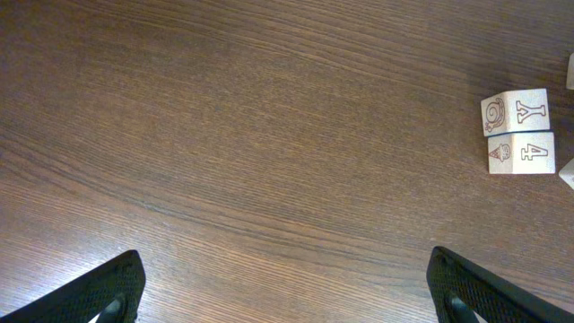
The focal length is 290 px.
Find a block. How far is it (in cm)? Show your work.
Location: (521, 152)
Endpoints: (521, 133), (521, 173)
Apparent size = 173 - 133 = 40 px
Real size: about 3.0 cm
Depth = focal length * real size / apparent size = 290 * 3.0 / 40 = 21.8 cm
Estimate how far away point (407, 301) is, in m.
0.241
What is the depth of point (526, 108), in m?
0.212
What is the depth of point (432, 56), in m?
0.249
